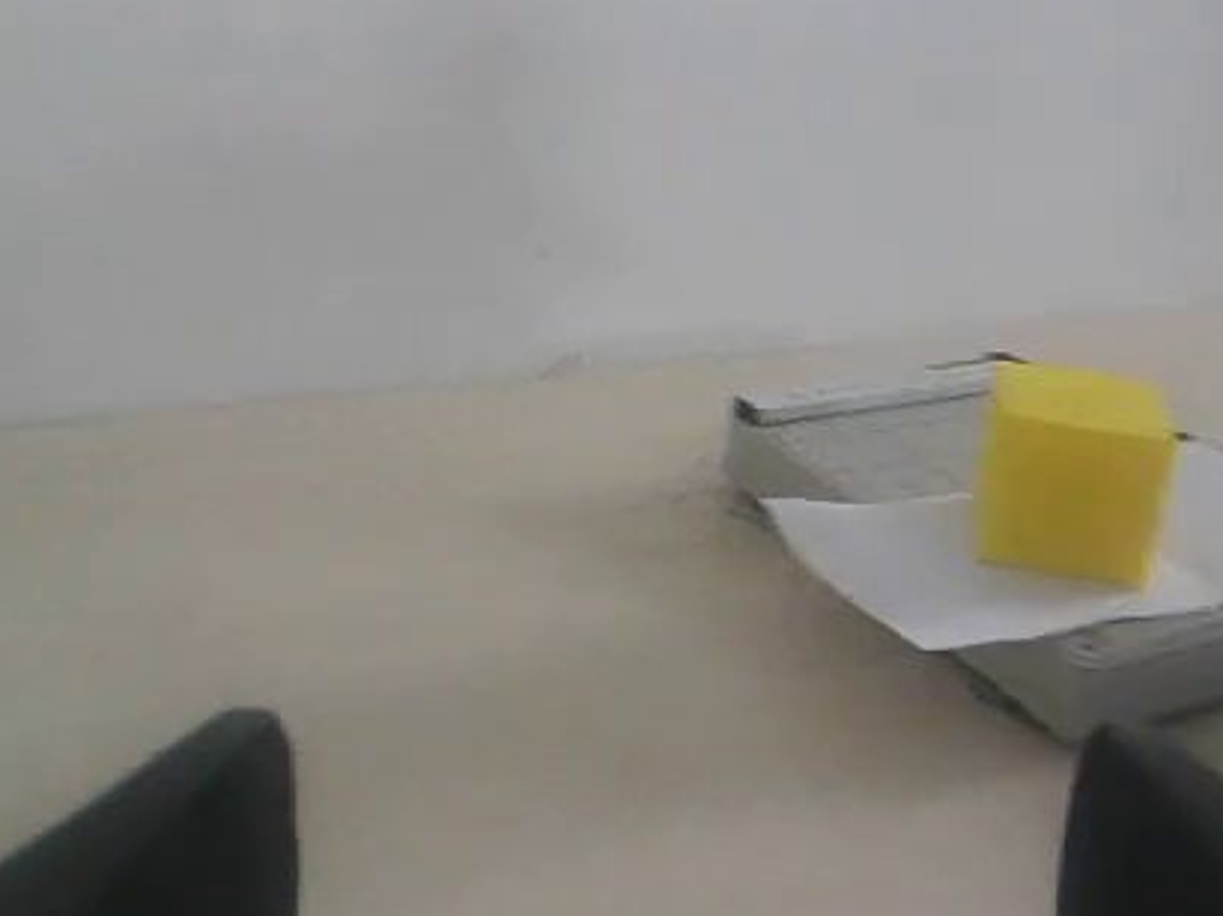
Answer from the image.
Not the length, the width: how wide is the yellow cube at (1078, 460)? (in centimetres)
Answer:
6.7 cm
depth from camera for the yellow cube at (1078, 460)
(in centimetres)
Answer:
52.3 cm
